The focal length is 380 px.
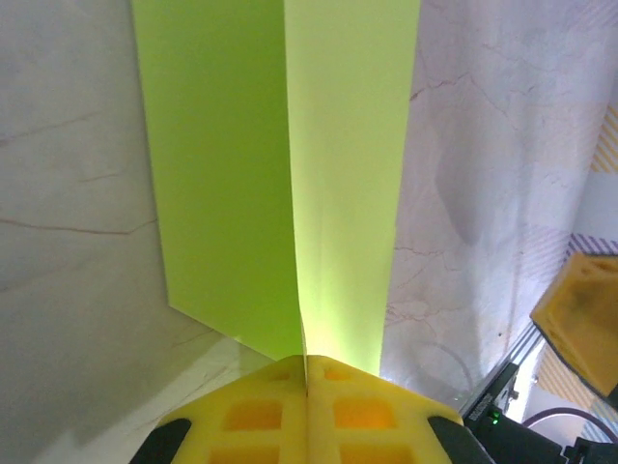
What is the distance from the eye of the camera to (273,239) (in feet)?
0.272

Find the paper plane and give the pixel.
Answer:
(281, 174)

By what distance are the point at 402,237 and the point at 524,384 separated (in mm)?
471

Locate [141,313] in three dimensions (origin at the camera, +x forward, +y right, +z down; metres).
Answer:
(0.084, -0.036, 0.018)

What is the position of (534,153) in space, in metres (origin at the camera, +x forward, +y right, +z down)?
(0.272, 0.167, -0.058)

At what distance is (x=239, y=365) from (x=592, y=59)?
395 mm

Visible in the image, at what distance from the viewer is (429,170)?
16.3cm

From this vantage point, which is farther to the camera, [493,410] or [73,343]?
[493,410]

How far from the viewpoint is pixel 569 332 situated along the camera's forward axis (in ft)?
0.483

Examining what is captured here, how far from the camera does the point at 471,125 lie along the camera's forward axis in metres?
0.183

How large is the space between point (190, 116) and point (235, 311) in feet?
0.148

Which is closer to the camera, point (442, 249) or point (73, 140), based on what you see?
point (73, 140)

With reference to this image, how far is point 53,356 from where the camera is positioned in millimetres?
73

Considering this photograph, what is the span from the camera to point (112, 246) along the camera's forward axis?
76mm

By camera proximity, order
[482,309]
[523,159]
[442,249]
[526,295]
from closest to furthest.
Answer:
1. [442,249]
2. [523,159]
3. [482,309]
4. [526,295]

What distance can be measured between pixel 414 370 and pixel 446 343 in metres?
0.040

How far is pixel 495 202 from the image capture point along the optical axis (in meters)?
0.238

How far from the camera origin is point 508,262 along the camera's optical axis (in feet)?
0.972
